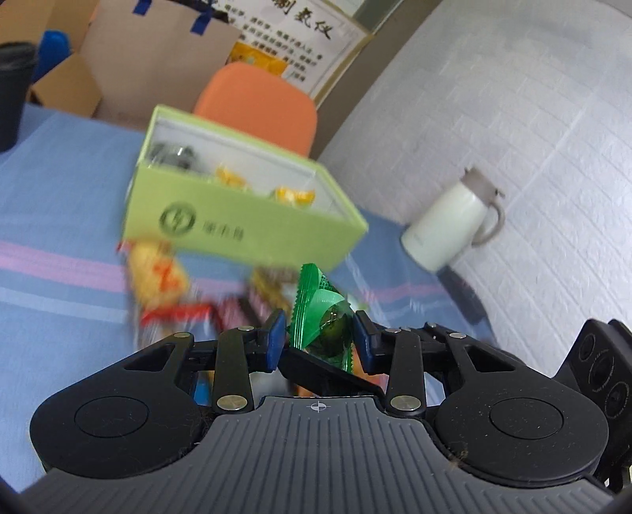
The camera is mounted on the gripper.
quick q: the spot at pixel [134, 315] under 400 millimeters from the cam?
Yes.
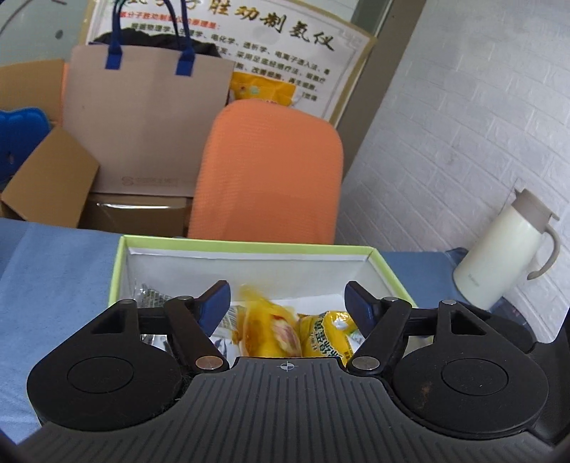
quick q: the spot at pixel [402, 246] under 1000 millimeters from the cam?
Yes.
